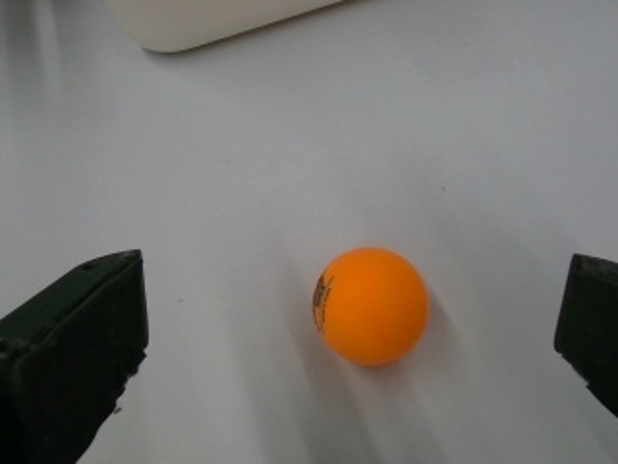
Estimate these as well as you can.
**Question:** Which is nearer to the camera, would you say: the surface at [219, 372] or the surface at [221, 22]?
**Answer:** the surface at [219, 372]

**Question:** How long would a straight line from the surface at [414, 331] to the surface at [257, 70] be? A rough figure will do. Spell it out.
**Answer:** eighteen centimetres

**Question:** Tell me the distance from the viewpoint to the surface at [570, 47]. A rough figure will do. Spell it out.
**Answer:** twenty-three centimetres

